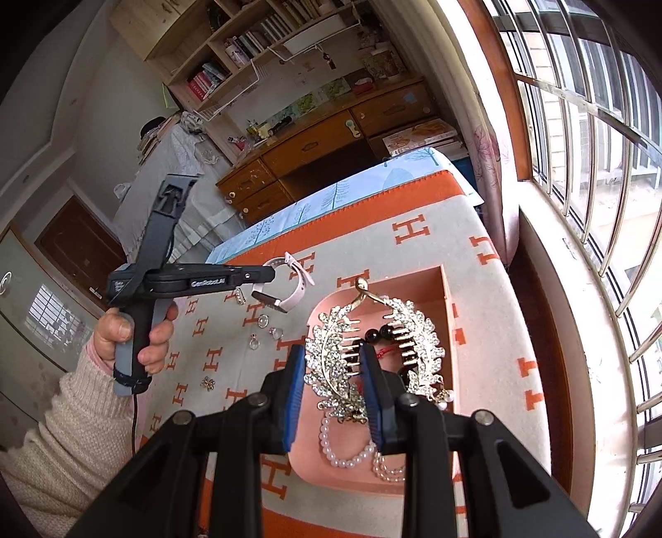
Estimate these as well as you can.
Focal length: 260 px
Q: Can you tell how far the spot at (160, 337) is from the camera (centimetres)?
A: 19.0
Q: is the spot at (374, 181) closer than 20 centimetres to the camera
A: Nope.
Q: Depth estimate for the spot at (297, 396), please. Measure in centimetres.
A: 8.9
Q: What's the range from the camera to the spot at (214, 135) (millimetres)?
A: 1257
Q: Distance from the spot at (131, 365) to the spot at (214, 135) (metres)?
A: 1.575
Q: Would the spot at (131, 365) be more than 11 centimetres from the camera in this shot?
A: Yep.
